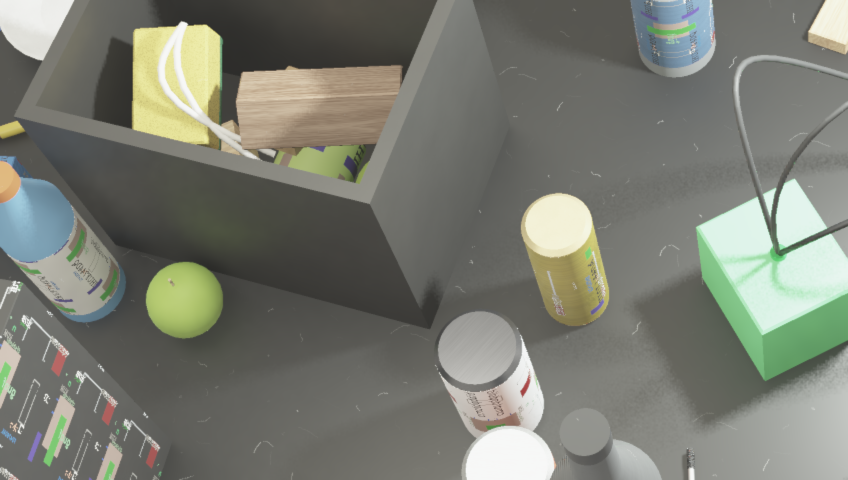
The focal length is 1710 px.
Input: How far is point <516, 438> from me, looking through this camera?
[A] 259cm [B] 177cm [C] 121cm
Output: C
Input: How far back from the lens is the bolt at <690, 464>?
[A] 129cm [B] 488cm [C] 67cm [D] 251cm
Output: A
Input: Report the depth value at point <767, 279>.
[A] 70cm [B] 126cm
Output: B
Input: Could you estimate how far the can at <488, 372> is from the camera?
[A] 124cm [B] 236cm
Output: A
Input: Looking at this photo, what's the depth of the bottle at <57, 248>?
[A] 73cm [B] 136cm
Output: B
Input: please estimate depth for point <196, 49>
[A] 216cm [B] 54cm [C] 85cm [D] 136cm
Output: D
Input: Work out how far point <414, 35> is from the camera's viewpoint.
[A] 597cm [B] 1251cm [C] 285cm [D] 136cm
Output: D
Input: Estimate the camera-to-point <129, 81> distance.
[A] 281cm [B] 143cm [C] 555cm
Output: B
